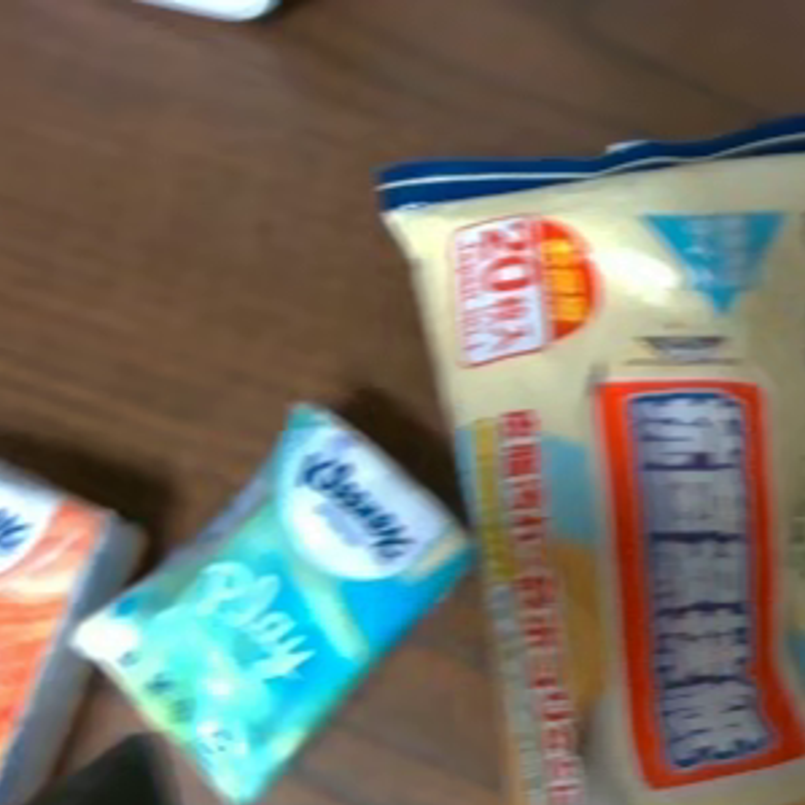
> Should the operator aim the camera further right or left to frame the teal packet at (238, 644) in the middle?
left
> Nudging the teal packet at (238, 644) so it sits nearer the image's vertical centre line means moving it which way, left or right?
right
